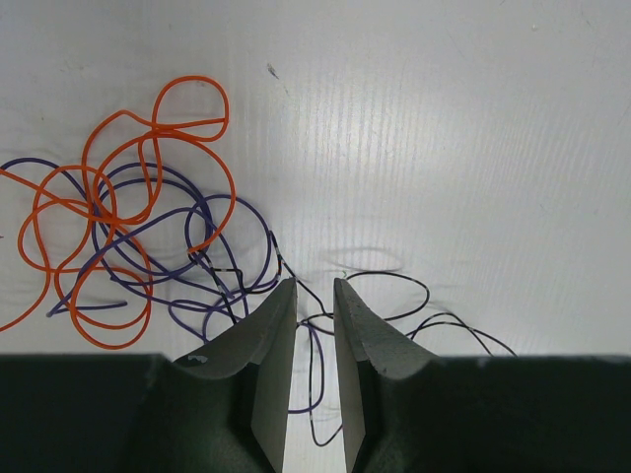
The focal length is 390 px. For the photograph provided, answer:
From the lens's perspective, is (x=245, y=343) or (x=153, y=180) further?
(x=153, y=180)

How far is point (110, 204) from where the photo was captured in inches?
7.38

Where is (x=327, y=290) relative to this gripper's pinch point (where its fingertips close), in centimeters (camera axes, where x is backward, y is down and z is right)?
(-7.5, 0.8, 1.4)

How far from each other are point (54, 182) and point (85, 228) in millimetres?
25

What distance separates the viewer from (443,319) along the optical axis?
0.803 feet

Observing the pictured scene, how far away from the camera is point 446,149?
0.204 meters

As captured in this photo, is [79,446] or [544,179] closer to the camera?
[79,446]

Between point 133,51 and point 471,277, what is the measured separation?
0.218 meters

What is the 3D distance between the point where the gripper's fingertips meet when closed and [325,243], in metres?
0.068

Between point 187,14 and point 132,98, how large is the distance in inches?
1.73

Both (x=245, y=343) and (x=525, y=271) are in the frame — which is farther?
(x=525, y=271)

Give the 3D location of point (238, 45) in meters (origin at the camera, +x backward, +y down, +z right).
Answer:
(-0.171, -0.091, -0.031)

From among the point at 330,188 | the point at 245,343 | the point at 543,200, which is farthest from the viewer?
the point at 543,200

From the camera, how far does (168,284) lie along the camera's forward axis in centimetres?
20.8

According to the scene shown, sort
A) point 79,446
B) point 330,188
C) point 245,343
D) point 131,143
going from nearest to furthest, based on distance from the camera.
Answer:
point 79,446, point 245,343, point 131,143, point 330,188

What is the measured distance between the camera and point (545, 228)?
0.231 m

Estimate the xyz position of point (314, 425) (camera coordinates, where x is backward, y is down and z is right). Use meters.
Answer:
(-0.264, 0.123, 0.006)

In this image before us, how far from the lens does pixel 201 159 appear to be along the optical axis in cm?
18.7

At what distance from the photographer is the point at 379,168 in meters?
0.202

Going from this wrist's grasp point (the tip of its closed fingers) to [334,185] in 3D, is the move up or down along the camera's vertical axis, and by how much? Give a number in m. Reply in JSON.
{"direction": "up", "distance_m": 0.049}

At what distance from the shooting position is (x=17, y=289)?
0.646 ft

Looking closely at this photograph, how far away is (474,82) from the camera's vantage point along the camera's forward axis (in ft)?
0.632

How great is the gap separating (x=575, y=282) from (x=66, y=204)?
0.305 m

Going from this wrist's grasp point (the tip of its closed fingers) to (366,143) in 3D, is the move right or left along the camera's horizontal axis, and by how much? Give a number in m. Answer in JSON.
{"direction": "right", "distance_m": 0.032}

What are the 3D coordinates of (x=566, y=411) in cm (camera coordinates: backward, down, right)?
(-2.9, 1.3, 2.0)

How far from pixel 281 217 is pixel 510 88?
13.9 centimetres

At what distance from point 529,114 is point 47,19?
234 mm
